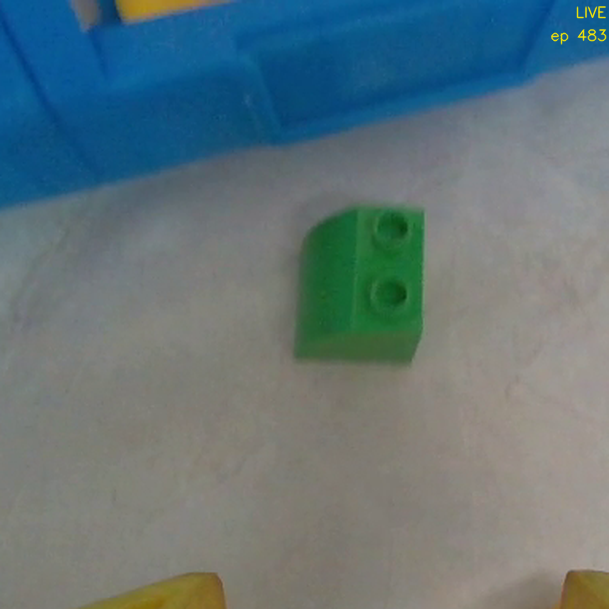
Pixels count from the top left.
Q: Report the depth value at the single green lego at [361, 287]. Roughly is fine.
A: 14 cm
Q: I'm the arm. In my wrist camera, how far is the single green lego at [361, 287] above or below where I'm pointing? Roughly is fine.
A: Up: 3 cm
